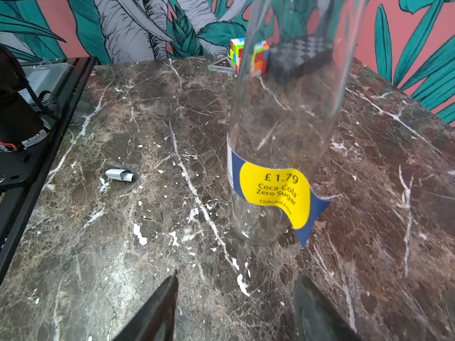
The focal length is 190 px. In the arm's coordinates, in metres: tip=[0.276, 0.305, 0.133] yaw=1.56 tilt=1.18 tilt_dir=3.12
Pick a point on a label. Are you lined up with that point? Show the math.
Label: pixel (274, 191)
Spot straight below the gripper: (230, 317)
Gap right in the picture ≈ 0.028 m
Gap up in the picture ≈ 0.061 m
Picture right, in the arm's axes = (cos(yaw), sin(yaw)) = (cos(1.56), sin(1.56)) = (0.011, 1.000)
Picture up, in the arm's axes = (-sin(yaw), cos(yaw)) = (-1.000, 0.011)
Move = gap right · picture right + gap up · picture up = 0.028 · (0.011, 1.000) + 0.061 · (-1.000, 0.011) = (-0.061, 0.029) m
New position = tip + move = (0.276, 0.305) + (-0.061, 0.029) = (0.215, 0.334) m
Distance to move = √((-0.061)² + 0.029²) = 0.068 m
Lined up (within 0.02 m)? 0.068 ≥ 0.02, so no
